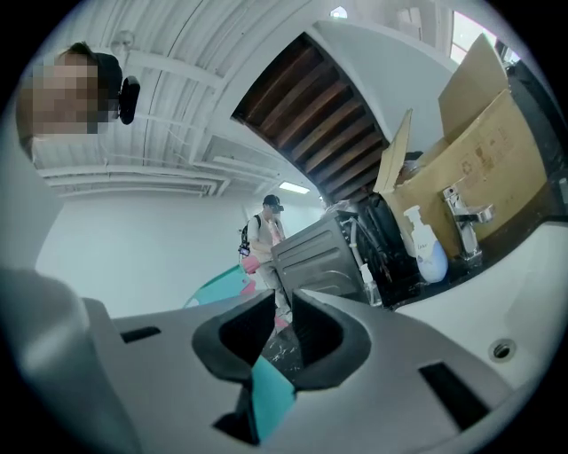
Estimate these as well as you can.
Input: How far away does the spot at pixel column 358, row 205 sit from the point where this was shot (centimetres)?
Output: 142.1
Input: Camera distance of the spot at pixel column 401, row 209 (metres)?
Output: 0.323
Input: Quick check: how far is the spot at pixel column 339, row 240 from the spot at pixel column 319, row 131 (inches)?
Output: 60.3
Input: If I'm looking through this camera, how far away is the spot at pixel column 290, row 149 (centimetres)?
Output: 173.6
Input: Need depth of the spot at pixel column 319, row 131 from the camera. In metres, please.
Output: 1.462
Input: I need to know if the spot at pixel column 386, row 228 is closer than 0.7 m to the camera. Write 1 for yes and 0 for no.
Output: 0
